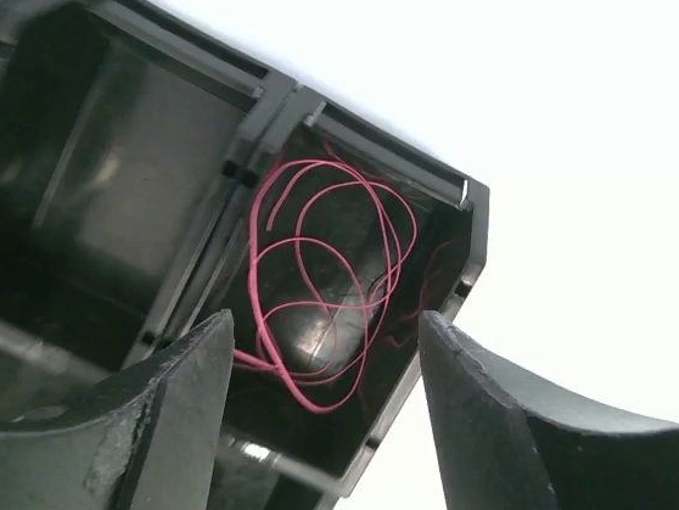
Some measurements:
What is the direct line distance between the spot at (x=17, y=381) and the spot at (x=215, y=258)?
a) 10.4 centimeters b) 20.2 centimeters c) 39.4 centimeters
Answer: b
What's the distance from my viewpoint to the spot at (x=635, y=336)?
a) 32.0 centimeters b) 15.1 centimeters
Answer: a
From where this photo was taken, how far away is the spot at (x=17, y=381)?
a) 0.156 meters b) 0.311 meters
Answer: b
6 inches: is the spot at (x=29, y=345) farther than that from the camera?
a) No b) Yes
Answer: b
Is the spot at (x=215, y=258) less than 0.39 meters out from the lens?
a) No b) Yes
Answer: b
